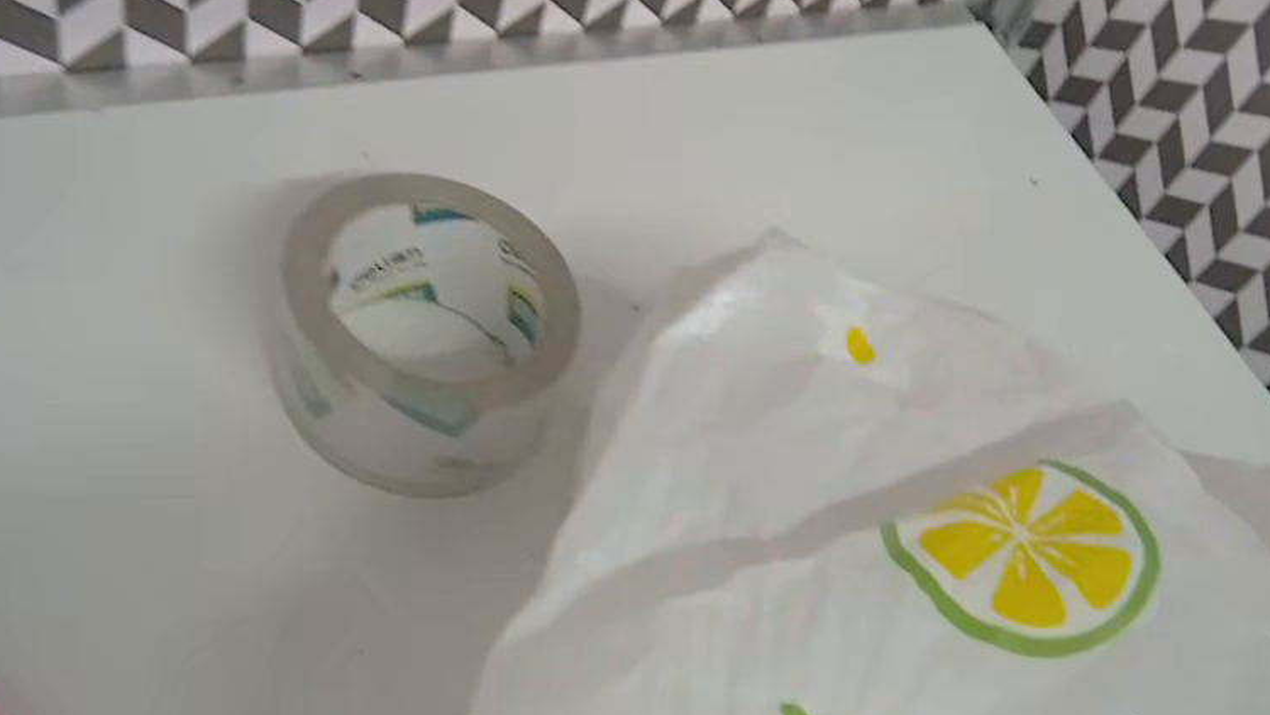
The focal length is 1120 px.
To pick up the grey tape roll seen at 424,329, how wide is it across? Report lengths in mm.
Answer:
101
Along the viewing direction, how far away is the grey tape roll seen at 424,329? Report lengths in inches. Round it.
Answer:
18
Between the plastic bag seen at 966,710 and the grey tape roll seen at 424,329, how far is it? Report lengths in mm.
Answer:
265
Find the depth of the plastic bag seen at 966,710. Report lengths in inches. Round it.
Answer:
10
